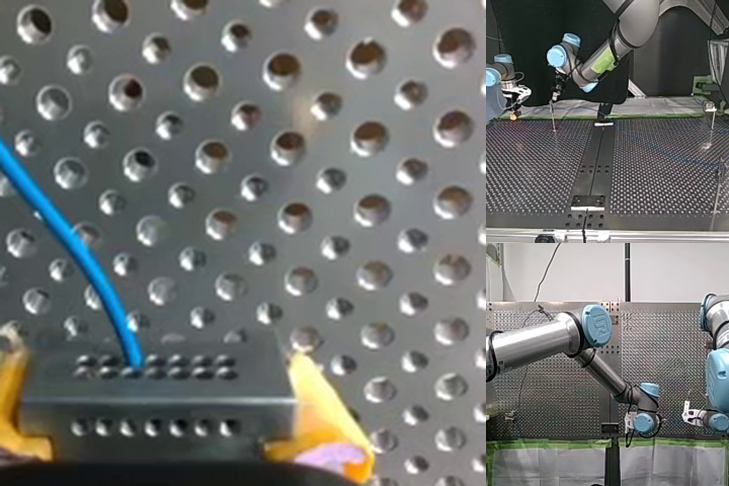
Query: Camera distance of the perforated counter @ (428,210)?
Result: Maybe 21.2 cm.
Query: How far do you reckon the perforated counter @ (428,210) is from the spot at pixel (169,258)?
Result: 7.2 cm
Query: The spot at pixel (375,133) and the spot at pixel (347,406): which of them is farther from the lens?
Result: It's the spot at pixel (347,406).
Query: From the spot at pixel (296,298), how far is the spot at pixel (375,133)?
Result: Approximately 5.2 cm.
Query: what's the real distance the spot at pixel (347,406) to the spot at pixel (390,79)
Result: Around 10.2 cm.
